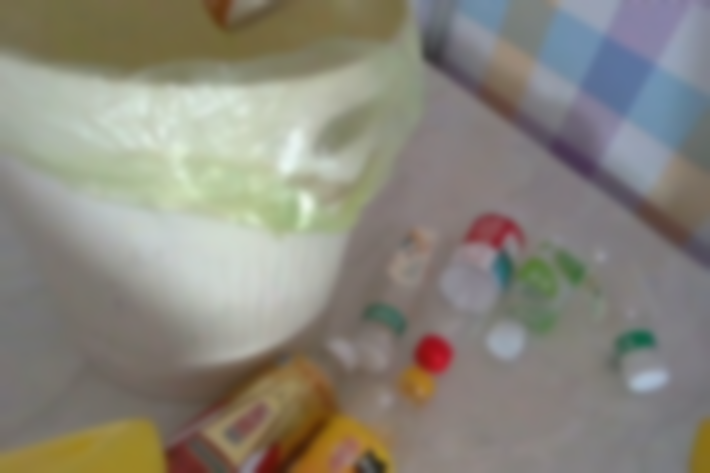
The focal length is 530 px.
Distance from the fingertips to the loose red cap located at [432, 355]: 36.7 centimetres.
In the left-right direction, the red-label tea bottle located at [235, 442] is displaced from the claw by 12.2 centimetres to the left.
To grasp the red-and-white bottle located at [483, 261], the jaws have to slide right.
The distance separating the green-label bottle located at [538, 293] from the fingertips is 43.8 centimetres.
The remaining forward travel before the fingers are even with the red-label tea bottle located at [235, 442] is 18.5 centimetres.
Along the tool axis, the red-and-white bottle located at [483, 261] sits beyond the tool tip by 39.1 centimetres.
